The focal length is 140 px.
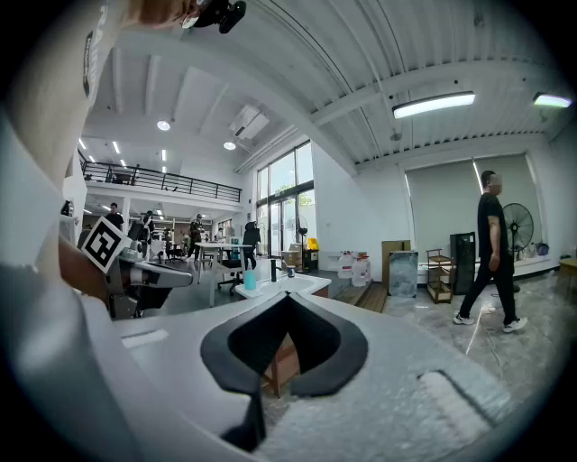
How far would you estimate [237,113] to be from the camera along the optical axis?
4.037 metres

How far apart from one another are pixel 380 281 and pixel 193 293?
11.282ft

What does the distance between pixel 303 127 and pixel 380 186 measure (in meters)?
2.100

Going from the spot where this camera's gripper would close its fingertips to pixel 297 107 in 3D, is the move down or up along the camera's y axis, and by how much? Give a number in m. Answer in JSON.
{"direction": "up", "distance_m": 1.496}

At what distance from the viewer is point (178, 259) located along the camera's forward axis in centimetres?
407.0

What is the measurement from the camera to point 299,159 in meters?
4.622

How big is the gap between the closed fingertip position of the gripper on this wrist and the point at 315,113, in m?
2.174

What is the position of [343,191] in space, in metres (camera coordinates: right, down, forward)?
(1.334, -0.888, 3.195)

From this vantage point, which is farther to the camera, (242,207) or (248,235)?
(242,207)

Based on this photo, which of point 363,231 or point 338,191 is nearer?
point 363,231

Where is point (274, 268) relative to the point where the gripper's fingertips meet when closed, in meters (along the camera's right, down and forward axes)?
(-0.101, 0.254, 0.902)

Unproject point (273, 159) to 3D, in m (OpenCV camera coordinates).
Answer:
(-0.650, -2.923, 5.481)

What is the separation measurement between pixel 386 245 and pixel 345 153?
2025 millimetres

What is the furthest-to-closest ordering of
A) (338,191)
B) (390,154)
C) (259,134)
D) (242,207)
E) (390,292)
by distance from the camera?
(242,207)
(259,134)
(338,191)
(390,154)
(390,292)

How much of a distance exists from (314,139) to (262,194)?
4505mm

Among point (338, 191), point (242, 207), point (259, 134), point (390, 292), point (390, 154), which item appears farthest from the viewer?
point (242, 207)

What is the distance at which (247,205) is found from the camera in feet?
20.592

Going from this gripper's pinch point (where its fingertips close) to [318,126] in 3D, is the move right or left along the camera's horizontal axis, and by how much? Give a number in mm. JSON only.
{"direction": "right", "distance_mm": 415}

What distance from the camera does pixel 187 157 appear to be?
4997mm

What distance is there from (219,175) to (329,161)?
523.9 centimetres

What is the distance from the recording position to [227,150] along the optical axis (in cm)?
595.0

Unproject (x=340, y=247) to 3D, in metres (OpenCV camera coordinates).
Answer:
(1.249, 0.483, 3.196)

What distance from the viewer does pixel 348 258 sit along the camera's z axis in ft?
8.270

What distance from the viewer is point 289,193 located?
4.790 metres

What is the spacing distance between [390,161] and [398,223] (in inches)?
51.12

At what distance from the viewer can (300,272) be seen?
3.119 m

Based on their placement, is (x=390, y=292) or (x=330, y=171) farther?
(x=330, y=171)
